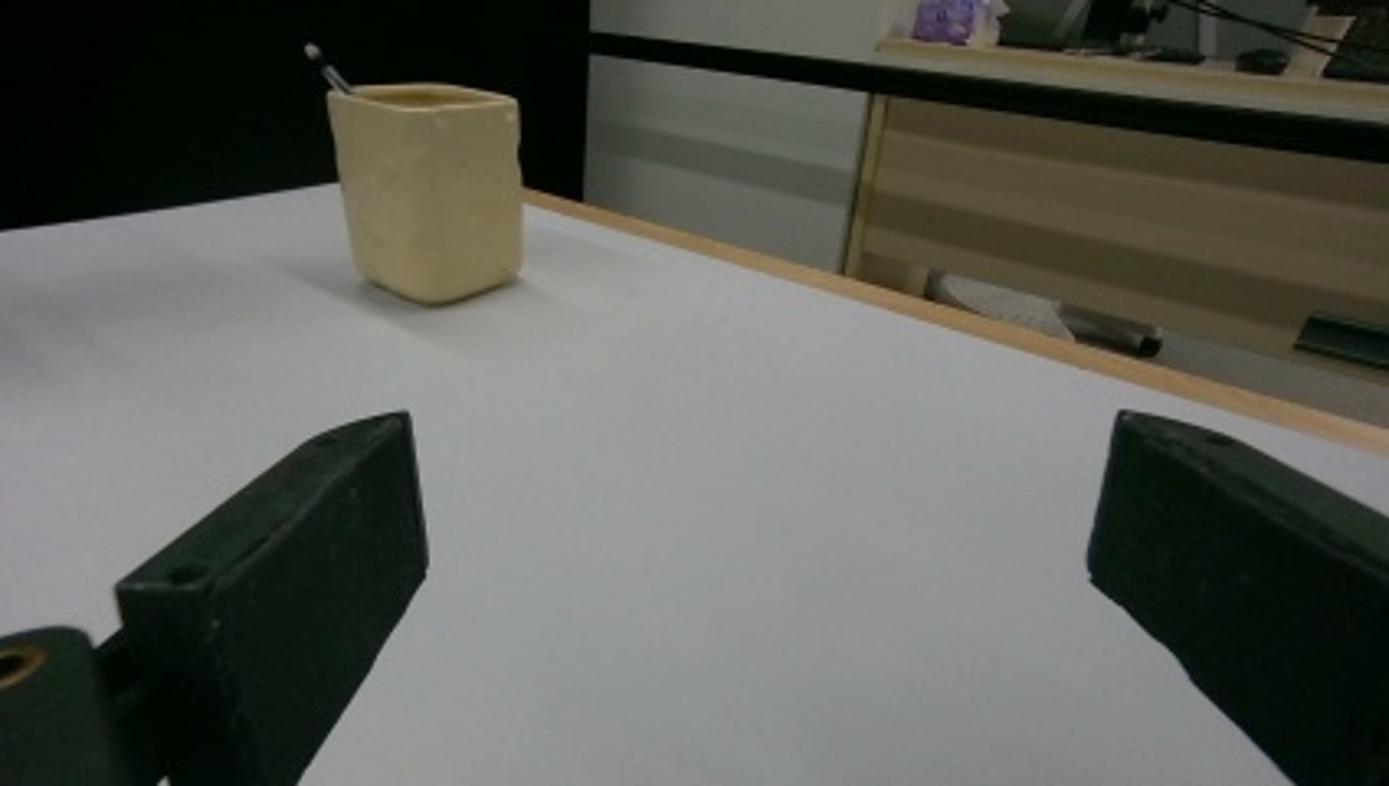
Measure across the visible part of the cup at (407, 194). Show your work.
Real size ≈ 9.5 cm
Endpoints: (346, 197), (519, 189)
Size in pixels = sqrt((519 - 346)^2 + (197 - 189)^2) = 173 px
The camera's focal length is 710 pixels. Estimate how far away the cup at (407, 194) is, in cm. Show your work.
Distance = focal length * real size / size in pixels = 710 * 9.5 / 173 = 39.0 cm
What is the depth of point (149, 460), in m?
0.265
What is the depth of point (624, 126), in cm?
173.7
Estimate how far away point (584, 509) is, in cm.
25.7
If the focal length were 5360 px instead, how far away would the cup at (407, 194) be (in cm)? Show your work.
Distance = focal length * real size / size in pixels = 5360 * 9.5 / 173 = 294.3 cm
